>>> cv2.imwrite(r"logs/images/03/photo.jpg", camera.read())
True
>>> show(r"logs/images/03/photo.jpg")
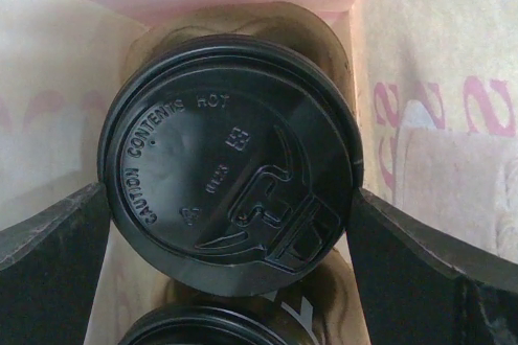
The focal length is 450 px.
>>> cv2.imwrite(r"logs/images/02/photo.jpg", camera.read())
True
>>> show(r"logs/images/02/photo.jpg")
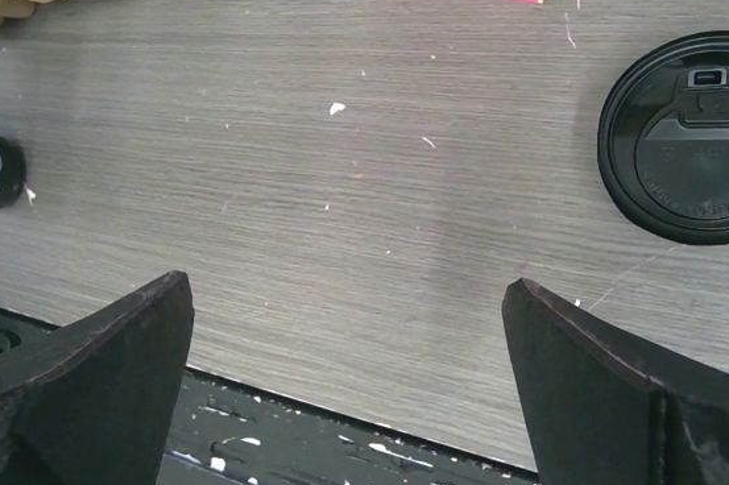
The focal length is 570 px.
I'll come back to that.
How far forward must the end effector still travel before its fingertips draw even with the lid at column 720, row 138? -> roughly 10.9 cm
